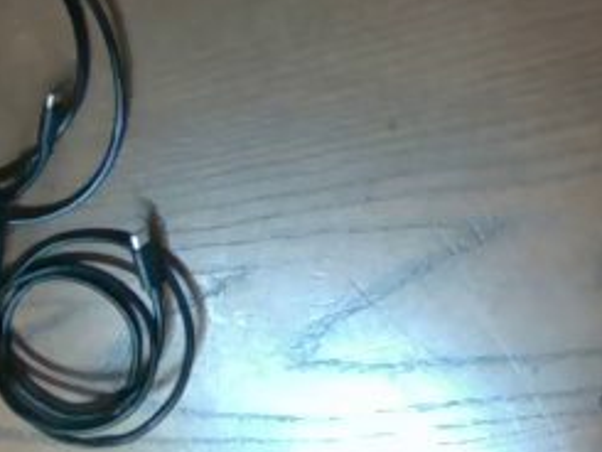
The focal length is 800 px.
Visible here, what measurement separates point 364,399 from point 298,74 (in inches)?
5.96

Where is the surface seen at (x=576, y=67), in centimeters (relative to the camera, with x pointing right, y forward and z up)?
(10.8, 33.7, 6.3)

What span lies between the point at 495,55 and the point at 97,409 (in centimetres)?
24.6

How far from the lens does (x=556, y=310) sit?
362 mm

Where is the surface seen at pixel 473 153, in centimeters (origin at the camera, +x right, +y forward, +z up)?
(7.0, 34.7, 3.0)

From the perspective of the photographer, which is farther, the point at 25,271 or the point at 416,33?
the point at 25,271

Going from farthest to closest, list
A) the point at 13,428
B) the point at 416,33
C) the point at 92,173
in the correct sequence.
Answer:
1. the point at 13,428
2. the point at 92,173
3. the point at 416,33

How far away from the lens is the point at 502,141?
346mm

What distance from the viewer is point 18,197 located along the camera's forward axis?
36.3 cm

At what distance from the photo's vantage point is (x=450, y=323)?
0.366 meters

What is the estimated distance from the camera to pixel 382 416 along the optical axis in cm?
37.9

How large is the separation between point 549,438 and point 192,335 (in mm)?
167

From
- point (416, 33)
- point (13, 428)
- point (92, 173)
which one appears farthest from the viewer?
point (13, 428)

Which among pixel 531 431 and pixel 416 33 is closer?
pixel 416 33

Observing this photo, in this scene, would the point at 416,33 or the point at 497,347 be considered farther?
the point at 497,347

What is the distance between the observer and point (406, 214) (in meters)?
0.355

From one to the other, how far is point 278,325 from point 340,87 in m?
0.111

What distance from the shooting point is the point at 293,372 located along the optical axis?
1.235 feet

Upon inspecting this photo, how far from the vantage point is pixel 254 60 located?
343 millimetres

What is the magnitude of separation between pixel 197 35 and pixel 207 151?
0.165 feet

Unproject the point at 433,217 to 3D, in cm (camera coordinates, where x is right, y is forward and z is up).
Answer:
(5.5, 35.5, 0.4)

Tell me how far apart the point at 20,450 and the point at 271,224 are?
0.180m

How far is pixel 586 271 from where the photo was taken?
35.7 cm
